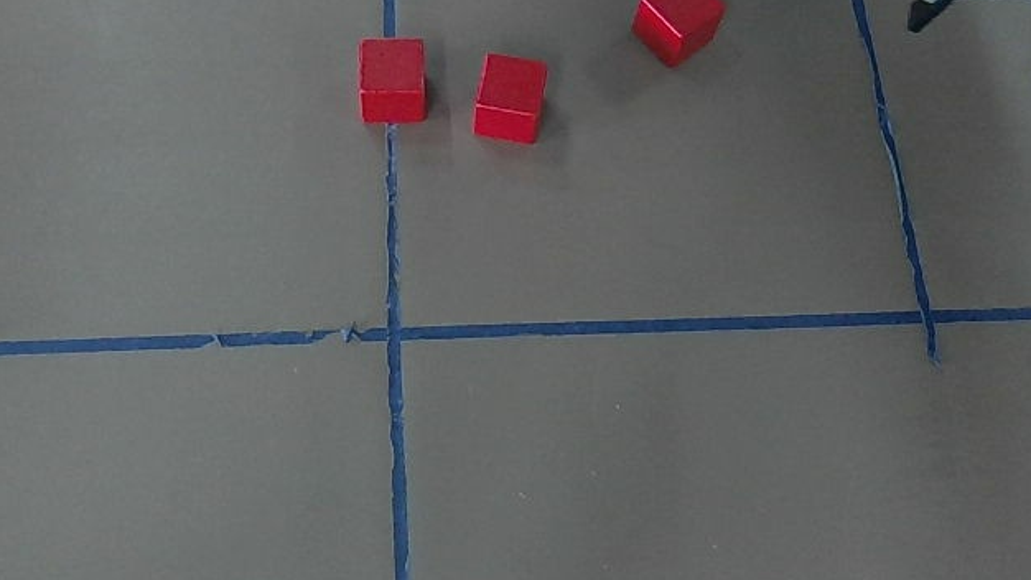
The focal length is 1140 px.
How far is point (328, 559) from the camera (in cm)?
76.9
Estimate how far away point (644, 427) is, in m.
0.81
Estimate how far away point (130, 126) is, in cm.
89.4
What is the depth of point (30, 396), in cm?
80.8
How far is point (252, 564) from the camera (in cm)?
76.7
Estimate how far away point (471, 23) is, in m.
0.95
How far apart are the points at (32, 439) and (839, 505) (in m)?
0.57
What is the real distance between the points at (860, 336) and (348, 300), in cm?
38.2
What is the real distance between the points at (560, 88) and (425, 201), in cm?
14.8
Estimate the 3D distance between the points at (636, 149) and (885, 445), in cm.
28.8
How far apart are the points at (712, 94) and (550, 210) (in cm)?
17.1
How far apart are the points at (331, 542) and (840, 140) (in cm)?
50.4
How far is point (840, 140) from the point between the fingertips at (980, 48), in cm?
22.6
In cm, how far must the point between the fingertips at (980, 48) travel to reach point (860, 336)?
24.6
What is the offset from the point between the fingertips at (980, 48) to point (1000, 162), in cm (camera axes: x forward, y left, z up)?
21.9, -11.4, -6.3
